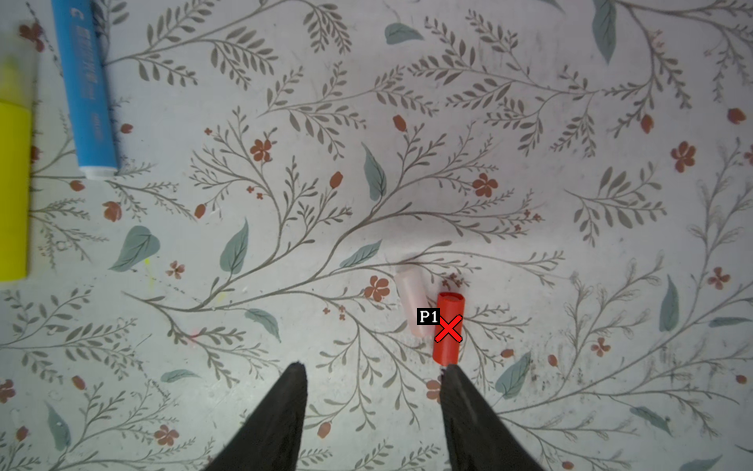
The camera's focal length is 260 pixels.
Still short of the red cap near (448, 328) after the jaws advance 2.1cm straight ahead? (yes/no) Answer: yes
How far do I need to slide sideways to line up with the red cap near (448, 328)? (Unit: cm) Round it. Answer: right 4cm
